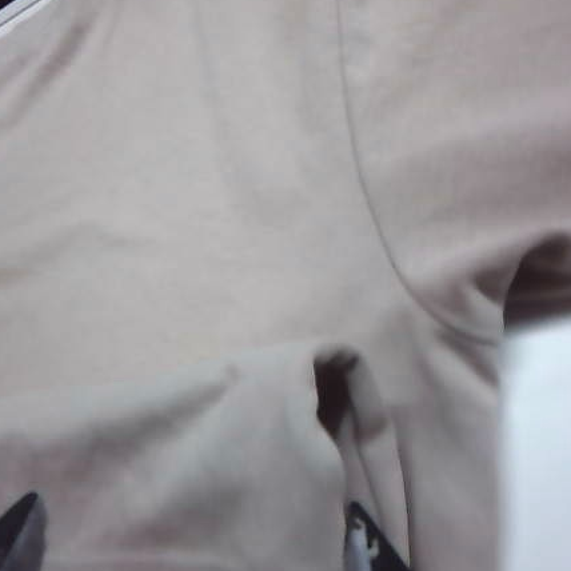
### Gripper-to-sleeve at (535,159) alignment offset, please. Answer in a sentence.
The gripper is lined up with the sleeve at (535,159) once it moves 90 mm to the right and 18 mm up.

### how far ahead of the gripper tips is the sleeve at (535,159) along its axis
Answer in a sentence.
The remaining forward travel before the fingers are even with the sleeve at (535,159) is 108 mm.

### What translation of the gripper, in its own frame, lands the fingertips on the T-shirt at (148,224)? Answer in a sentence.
Measured from the fingertips in the end effector's frame, the T-shirt at (148,224) lies 38 mm to the left, 34 mm down and 169 mm forward.

